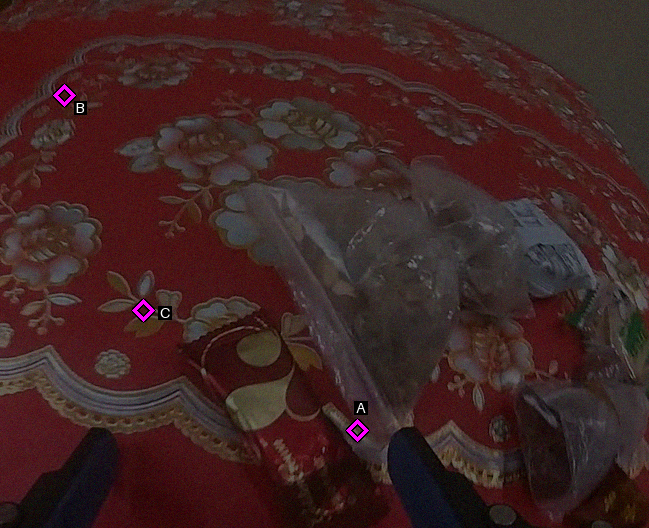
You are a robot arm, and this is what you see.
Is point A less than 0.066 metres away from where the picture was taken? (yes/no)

No

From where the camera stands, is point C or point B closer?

Point C

